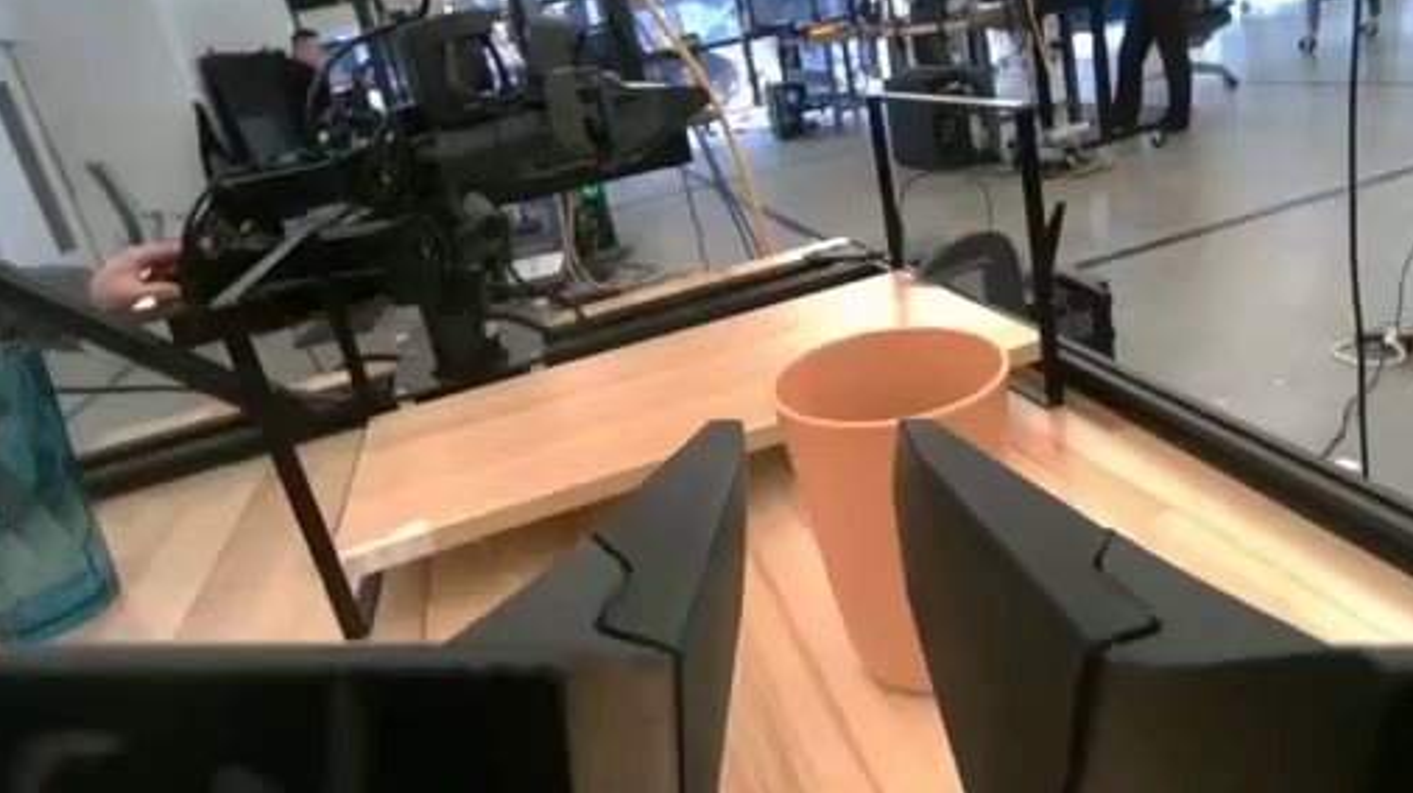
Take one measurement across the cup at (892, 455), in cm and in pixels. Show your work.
Real size ≈ 13.6 cm
Edge pixels: (892, 330), (892, 685)
Size in the image = 685 - 330 = 355 px
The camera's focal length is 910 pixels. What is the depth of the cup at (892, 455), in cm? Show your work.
Distance = focal length * real size / size in the image = 910 * 13.6 / 355 = 34.9 cm
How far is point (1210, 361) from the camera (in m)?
2.512
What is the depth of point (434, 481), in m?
0.503
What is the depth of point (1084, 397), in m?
0.543
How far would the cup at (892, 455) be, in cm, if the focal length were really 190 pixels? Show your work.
Distance = focal length * real size / size in the image = 190 * 13.6 / 355 = 7.3 cm
